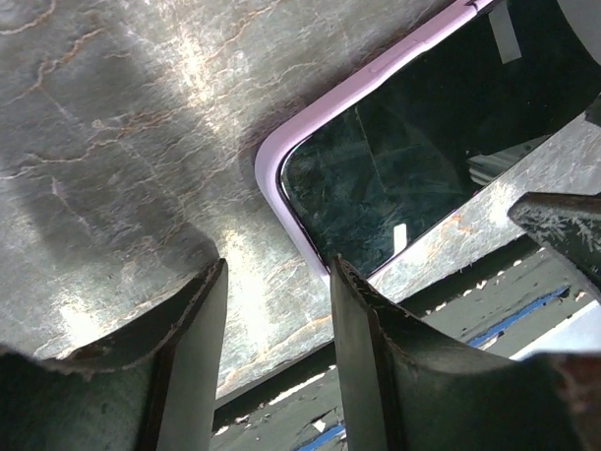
To be level with the lilac case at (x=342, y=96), the gripper must still advance 3.0 cm.
Looking down the gripper's axis, the fingertips are behind the phone by 3.0 cm.
The off-center distance of the lilac case from the gripper centerline is 2.0 cm to the right.
